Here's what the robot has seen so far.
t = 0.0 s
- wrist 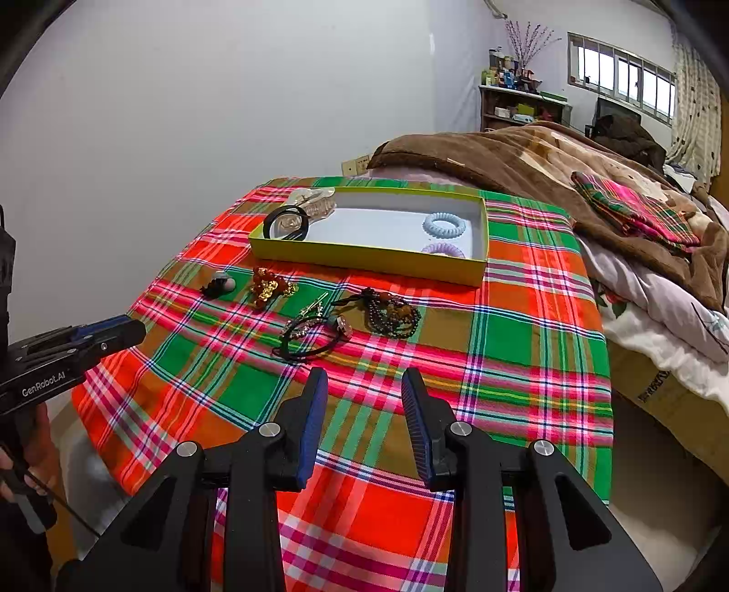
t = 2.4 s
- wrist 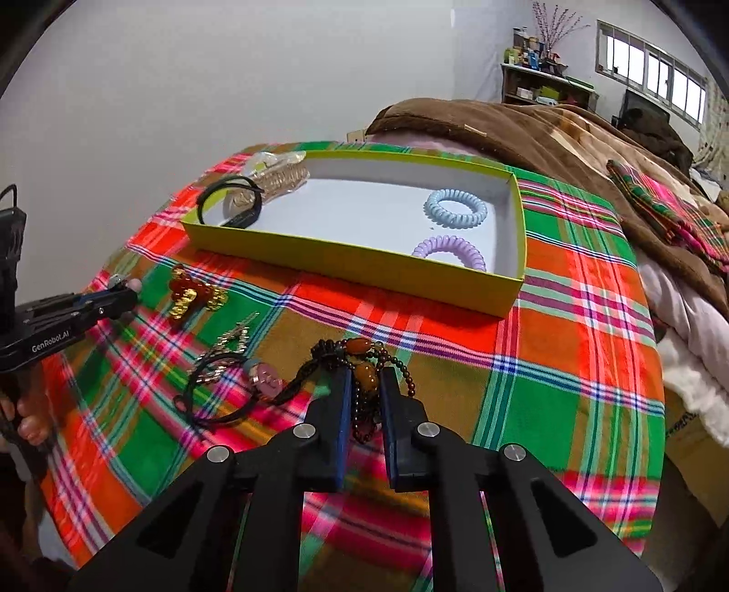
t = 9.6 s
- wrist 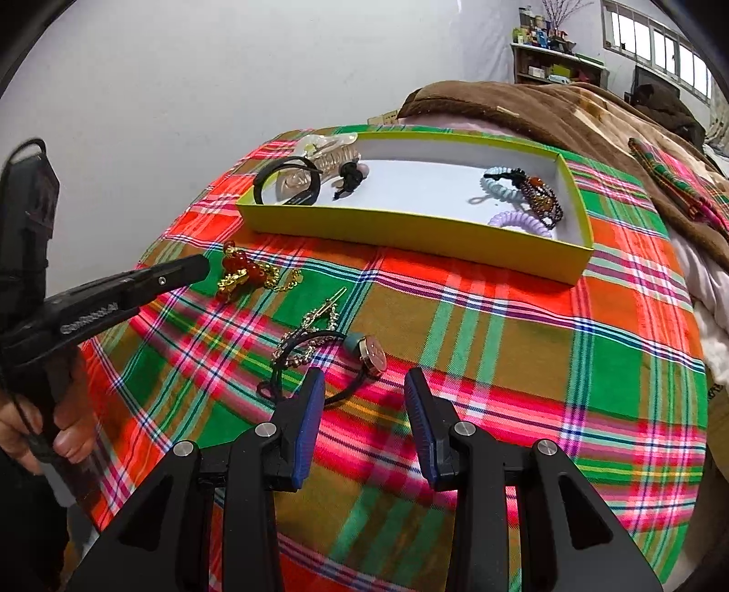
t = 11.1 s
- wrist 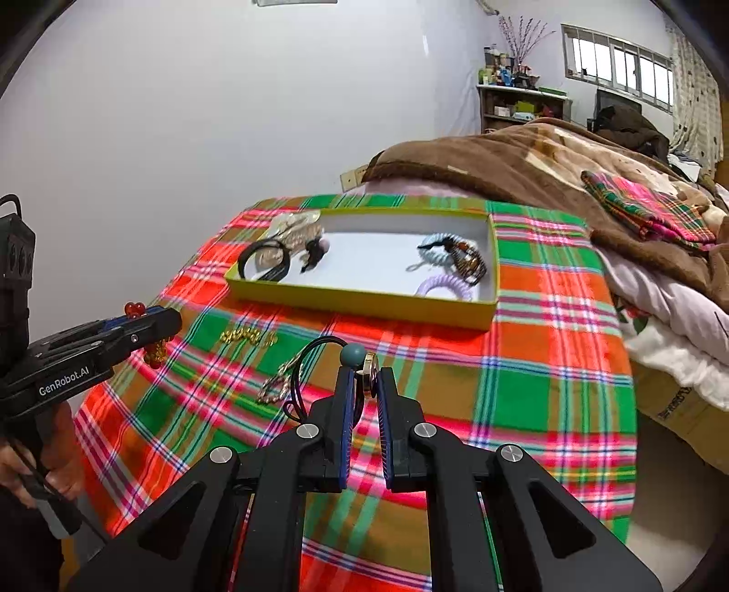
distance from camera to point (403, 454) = 7 centimeters.
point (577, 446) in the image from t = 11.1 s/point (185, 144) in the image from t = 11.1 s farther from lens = Point (185, 144) in the image from t = 11.1 s.
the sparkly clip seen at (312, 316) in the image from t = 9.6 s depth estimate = 17 centimeters.
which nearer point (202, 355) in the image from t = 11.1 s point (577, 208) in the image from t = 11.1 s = Point (202, 355) in the image from t = 11.1 s.
